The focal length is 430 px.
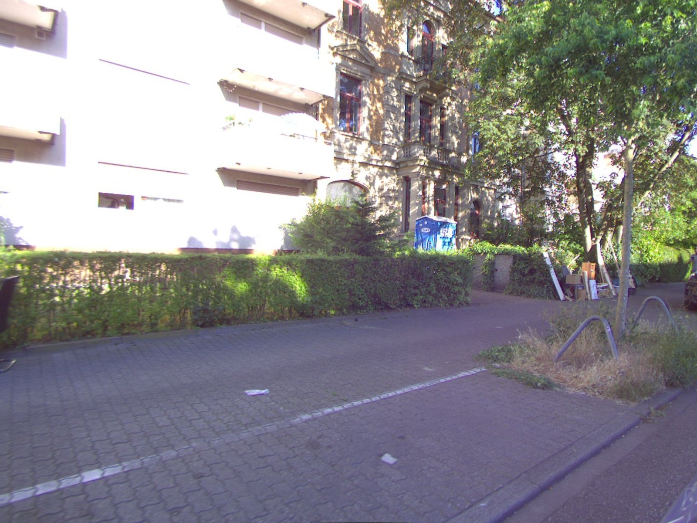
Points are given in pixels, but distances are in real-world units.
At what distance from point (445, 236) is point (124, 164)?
1086 cm

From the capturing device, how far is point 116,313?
19.3ft

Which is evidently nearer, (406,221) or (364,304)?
(364,304)

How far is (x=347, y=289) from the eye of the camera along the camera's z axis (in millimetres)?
8189

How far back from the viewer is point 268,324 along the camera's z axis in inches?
284

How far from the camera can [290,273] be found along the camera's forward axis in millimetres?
7484

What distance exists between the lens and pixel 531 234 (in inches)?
885

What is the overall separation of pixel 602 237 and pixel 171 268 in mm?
14075

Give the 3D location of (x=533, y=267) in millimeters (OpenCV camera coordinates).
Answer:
(5905, 197, 13554)

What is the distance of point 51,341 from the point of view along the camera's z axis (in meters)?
5.51

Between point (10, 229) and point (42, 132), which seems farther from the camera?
point (10, 229)

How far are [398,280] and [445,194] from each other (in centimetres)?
1149

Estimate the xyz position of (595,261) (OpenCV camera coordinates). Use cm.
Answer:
(813, -1, 1386)

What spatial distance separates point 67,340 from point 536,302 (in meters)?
10.3

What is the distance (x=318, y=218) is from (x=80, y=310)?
8.91 meters

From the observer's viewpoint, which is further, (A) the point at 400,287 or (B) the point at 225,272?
(A) the point at 400,287

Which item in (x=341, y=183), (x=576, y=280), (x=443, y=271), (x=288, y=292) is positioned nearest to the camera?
(x=288, y=292)

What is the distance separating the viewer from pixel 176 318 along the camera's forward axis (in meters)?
6.72

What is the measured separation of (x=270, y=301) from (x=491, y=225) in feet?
61.2

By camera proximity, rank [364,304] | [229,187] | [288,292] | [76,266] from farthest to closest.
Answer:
[229,187] > [364,304] > [288,292] > [76,266]

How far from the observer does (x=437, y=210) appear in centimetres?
1928

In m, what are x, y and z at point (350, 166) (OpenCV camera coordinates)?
(0.08, -3.65, 17.20)

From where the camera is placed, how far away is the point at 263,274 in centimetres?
710
